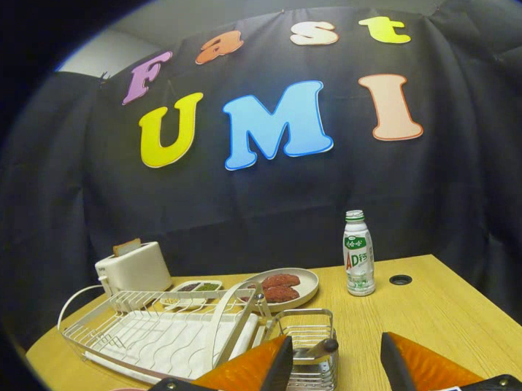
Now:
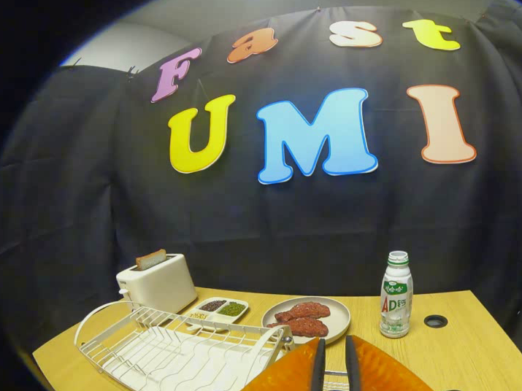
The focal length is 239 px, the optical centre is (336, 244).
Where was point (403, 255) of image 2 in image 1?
[358, 212]
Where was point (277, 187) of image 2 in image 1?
[242, 172]
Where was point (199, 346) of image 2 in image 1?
[175, 322]
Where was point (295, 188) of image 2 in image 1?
[259, 172]
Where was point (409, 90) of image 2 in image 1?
[360, 80]
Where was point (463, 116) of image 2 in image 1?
[410, 99]
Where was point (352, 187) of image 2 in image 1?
[312, 167]
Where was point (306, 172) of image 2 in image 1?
[269, 156]
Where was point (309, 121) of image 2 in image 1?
[271, 111]
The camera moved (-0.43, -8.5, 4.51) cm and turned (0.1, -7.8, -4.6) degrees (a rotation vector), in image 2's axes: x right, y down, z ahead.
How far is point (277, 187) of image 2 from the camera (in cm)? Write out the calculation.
In image 1: (242, 172)
Lens distortion: too large to triangulate
Depth ≈ 65.8 cm
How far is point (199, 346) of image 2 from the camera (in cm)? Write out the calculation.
In image 1: (175, 322)
Lens distortion: too large to triangulate
Depth ≈ 39.6 cm
